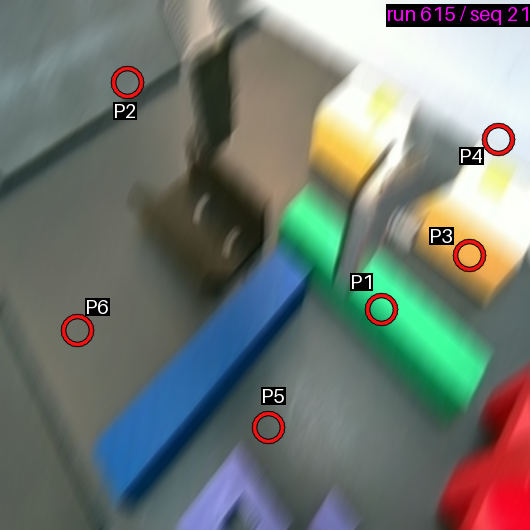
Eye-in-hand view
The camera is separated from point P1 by 280 millimetres.
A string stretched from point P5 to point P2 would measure 402 millimetres.
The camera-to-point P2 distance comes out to 457 millimetres.
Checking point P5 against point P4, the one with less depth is point P4.
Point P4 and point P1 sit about 230 millimetres from each other.
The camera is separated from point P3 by 315 millimetres.
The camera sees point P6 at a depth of 309 millimetres.
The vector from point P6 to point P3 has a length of 385 millimetres.
